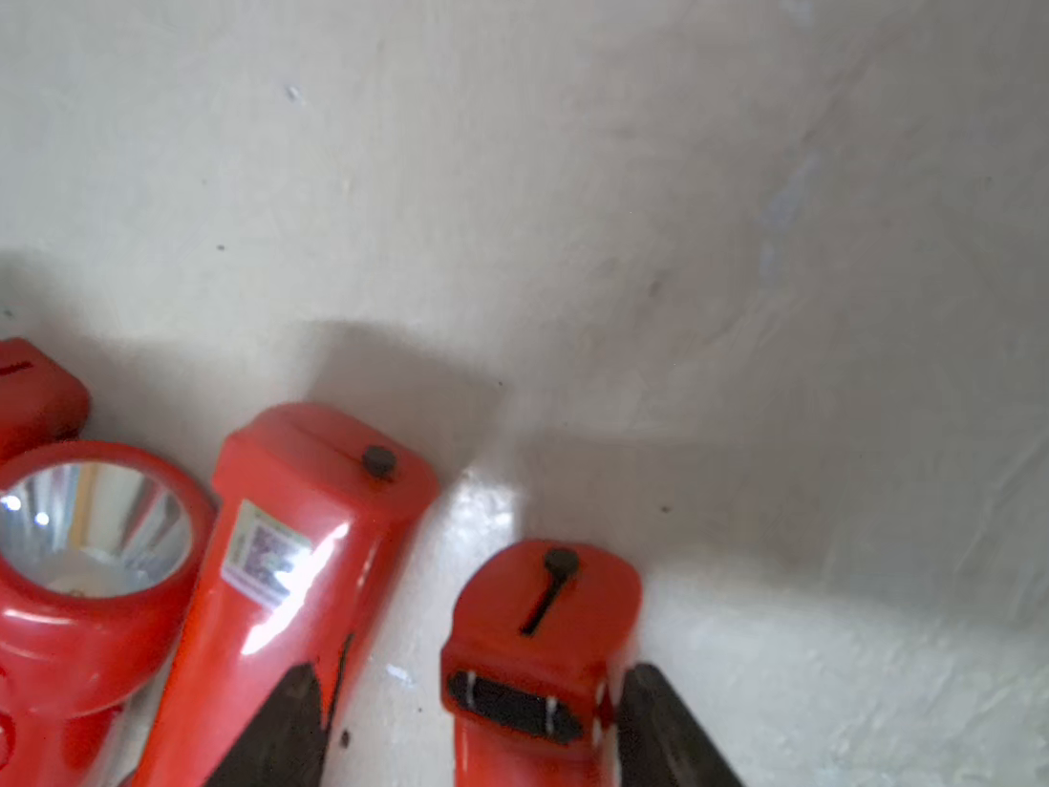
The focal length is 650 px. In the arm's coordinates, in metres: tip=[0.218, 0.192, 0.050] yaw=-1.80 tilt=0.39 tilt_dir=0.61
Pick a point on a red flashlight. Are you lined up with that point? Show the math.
Red flashlight: pixel (327, 492)
Where the gripper would land: (478, 708)
Gap right in the picture ≈ -0.030 m
Gap up in the picture ≈ 0.024 m
Picture right, in the arm's axes = (cos(yaw), sin(yaw)) = (cos(-1.80), sin(-1.80)) = (-0.227, -0.974)
Picture up, in the arm's axes = (-sin(yaw), cos(yaw)) = (0.974, -0.227)
Move = gap right * picture right + gap up * picture up = -0.030 * (-0.227, -0.974) + 0.024 * (0.974, -0.227) = (0.030, 0.024) m
New position = tip + move = (0.218, 0.192) + (0.030, 0.024) = (0.248, 0.216) m
Length of the move = sqrt(0.030^2 + 0.024^2) = 0.038 m
Lined up (within 0.02 m)? 0.038 >= 0.02, so no
